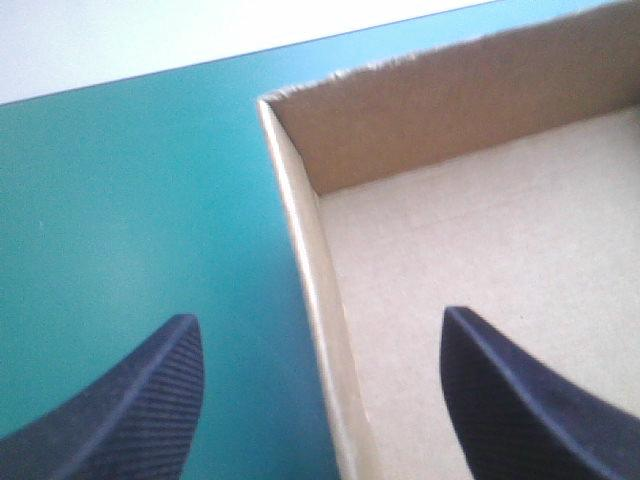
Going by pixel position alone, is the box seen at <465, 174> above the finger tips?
Yes
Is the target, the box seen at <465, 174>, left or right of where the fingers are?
Right
